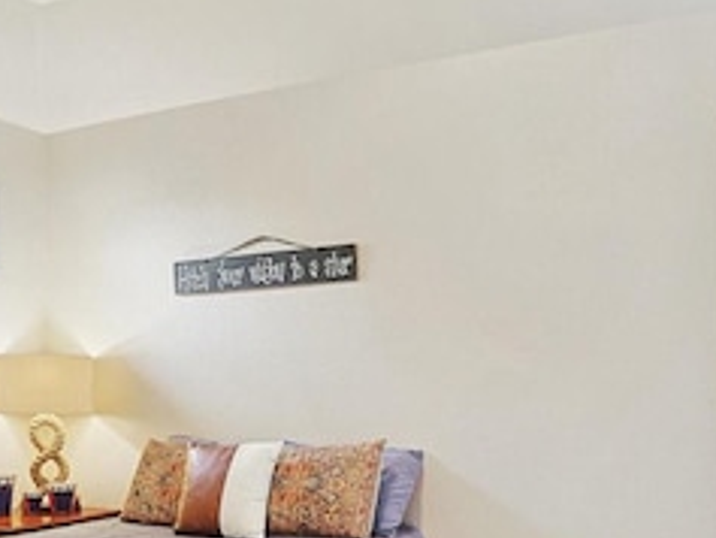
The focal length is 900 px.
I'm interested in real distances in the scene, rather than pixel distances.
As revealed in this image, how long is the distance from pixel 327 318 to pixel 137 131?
4.68ft

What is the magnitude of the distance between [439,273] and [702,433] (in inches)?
46.0

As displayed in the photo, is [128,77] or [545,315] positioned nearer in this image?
[545,315]

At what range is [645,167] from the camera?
336cm

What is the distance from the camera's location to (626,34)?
3461mm

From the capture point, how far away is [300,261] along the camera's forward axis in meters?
3.95

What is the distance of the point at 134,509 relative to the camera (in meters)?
3.68

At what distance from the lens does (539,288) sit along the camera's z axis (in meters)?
3.47

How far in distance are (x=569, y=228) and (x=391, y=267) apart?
0.74 metres

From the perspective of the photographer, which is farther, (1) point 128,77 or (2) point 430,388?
(1) point 128,77

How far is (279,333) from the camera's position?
3.98 metres

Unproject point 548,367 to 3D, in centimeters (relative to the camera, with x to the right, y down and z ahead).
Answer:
(72, 38, 341)

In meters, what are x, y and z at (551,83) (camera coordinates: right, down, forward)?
(0.73, -0.68, 3.57)

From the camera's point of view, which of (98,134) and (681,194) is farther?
(98,134)

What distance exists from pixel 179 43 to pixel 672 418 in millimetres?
2700

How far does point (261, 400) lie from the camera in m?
3.98

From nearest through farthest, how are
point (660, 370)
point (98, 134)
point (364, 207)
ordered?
point (660, 370) < point (364, 207) < point (98, 134)

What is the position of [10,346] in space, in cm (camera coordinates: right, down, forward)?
(-172, 39, 443)

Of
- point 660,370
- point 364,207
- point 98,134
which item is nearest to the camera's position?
point 660,370

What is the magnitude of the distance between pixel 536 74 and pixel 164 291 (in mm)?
1948

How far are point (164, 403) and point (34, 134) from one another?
1.59m

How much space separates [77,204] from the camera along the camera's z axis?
15.3 ft

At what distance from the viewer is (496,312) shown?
11.6ft
